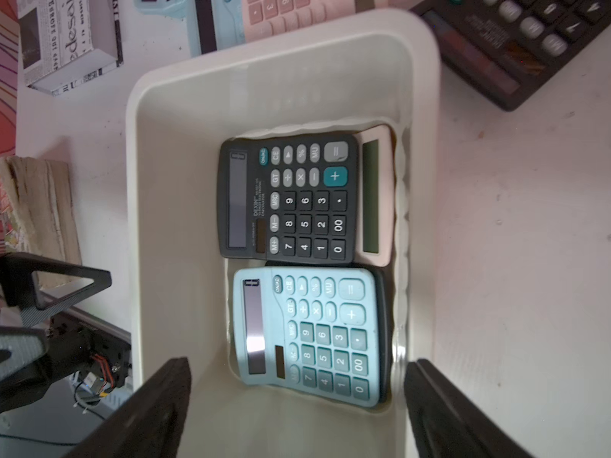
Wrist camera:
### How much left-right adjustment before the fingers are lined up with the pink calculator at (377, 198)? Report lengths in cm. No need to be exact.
7 centimeters to the right

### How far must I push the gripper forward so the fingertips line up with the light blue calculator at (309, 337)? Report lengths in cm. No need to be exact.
12 centimeters

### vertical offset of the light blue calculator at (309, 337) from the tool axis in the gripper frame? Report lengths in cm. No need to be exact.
12 centimeters down

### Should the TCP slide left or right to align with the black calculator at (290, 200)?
Left

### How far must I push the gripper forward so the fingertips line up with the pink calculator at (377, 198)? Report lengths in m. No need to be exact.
0.16 meters

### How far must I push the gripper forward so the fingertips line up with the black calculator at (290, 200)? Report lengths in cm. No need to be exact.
18 centimeters

